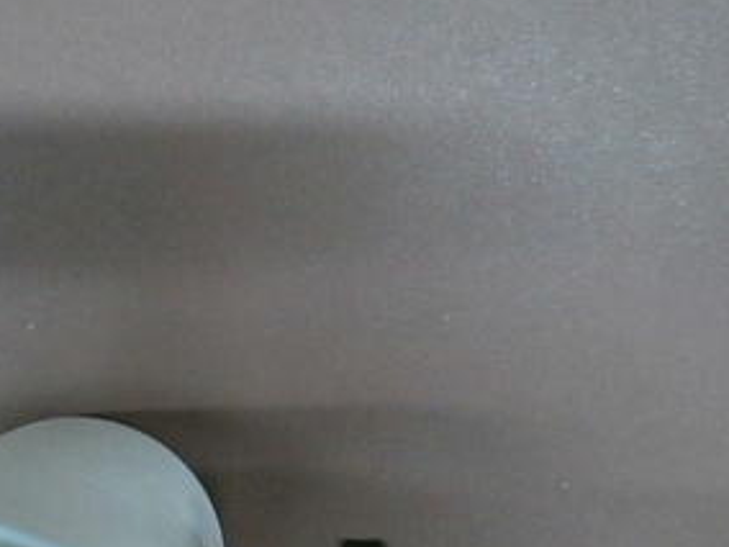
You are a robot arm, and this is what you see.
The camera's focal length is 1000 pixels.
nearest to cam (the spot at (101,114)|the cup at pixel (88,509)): the cup at pixel (88,509)
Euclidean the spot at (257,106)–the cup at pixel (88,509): 8.5 centimeters
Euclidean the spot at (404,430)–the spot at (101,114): 8.4 centimeters
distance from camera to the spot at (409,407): 19.5 centimeters
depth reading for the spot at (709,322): 19.6 centimeters
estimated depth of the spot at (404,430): 19.6 centimeters
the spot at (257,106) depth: 18.7 centimeters
